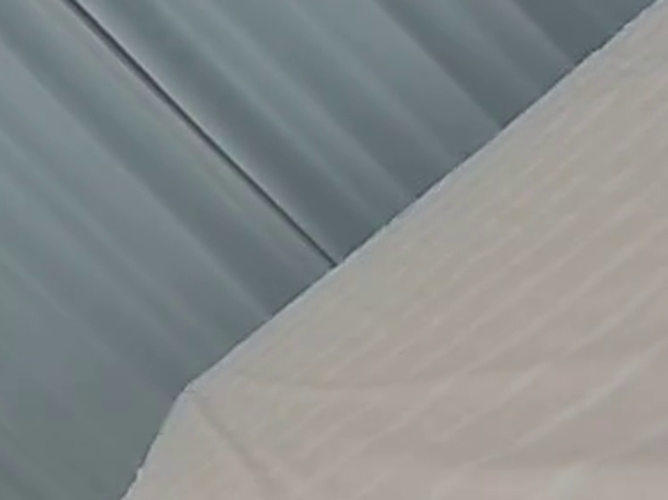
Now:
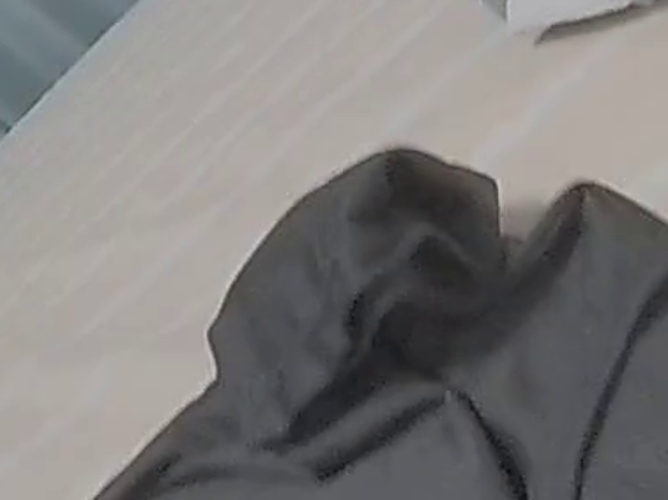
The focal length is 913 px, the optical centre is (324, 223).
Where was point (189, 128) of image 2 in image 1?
[599, 274]
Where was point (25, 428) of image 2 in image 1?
out of view
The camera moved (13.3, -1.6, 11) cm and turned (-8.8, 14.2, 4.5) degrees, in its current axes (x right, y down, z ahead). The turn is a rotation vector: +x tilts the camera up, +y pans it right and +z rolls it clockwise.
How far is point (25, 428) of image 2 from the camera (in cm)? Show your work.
In image 1: out of view, so can't triangulate
Depth ≈ 50.1 cm
